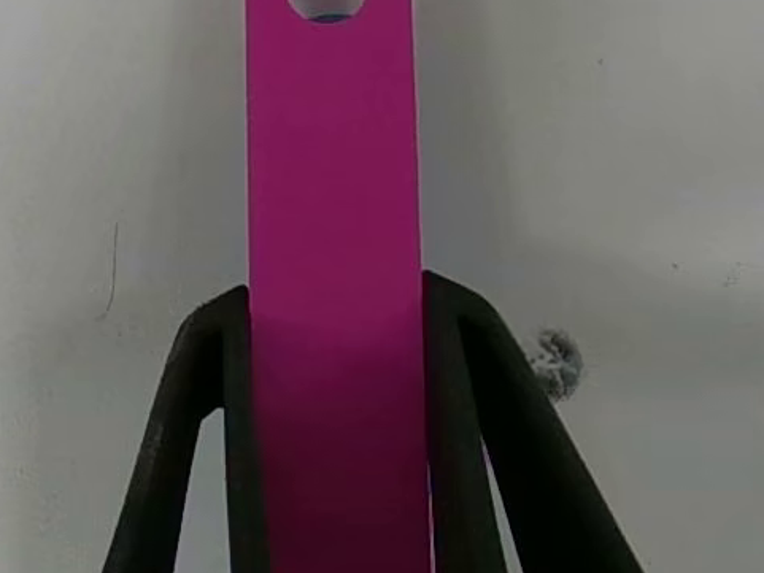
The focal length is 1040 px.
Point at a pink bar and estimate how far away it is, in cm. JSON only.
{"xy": [331, 176], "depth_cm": 12.0}
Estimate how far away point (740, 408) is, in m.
0.135
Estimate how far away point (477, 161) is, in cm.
13.4
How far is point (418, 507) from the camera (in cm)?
11.9
